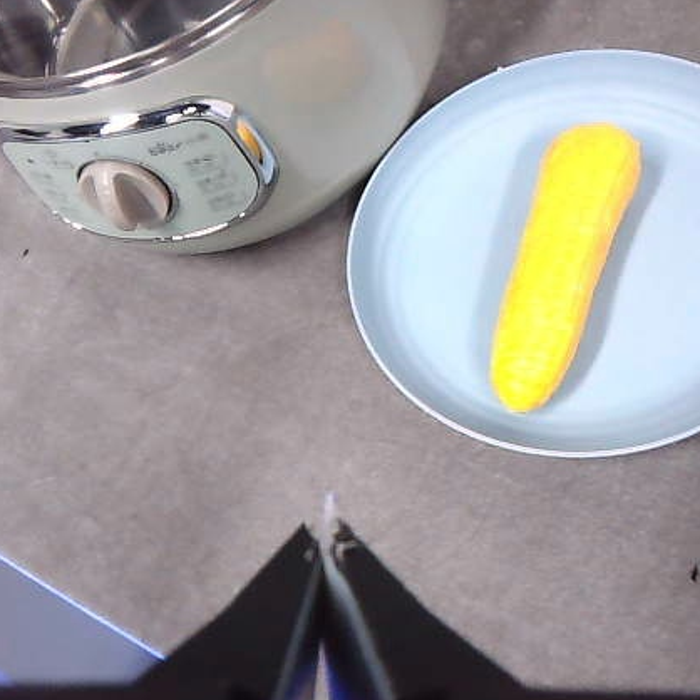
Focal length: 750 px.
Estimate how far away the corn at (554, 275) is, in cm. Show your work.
Real size ≈ 13.2 cm
Edge pixels: (510, 410), (605, 124)
Size in pixels = sqrt((605 - 510)^2 + (410 - 124)^2) = 301 px
Distance = focal length * real size / size in pixels = 750 * 13.2 / 301 = 32.9 cm
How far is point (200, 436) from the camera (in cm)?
37.3
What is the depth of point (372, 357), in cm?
36.2
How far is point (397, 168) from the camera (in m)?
0.373
